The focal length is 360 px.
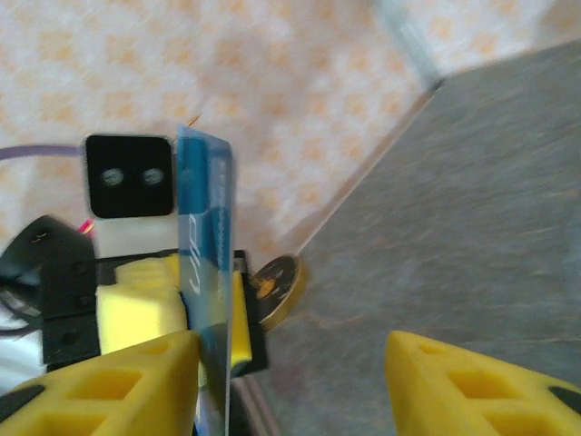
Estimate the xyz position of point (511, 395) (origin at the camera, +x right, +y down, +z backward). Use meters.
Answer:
(0.040, 0.033, -0.064)

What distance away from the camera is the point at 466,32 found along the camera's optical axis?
27.07 inches

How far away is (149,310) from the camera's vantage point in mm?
105

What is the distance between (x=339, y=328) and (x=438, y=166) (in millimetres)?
297

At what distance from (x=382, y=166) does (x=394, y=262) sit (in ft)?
0.881

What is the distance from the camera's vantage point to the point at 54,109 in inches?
22.57

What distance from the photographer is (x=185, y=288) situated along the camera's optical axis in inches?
4.16

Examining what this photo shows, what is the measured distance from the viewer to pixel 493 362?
0.072 m

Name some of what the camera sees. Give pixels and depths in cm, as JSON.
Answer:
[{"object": "blue card", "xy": [206, 263], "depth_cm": 8.0}]

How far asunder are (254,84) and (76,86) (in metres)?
0.306

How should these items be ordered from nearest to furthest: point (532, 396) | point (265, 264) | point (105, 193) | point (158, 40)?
point (532, 396)
point (105, 193)
point (158, 40)
point (265, 264)

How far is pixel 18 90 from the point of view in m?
0.551

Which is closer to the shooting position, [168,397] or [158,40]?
[168,397]

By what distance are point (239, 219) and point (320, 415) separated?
1.387 feet

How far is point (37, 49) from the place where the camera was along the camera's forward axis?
0.551 m

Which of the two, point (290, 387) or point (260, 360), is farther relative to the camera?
point (290, 387)

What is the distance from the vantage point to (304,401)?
0.417 metres

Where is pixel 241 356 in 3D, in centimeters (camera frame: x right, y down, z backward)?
(-1.8, 4.8, -12.1)
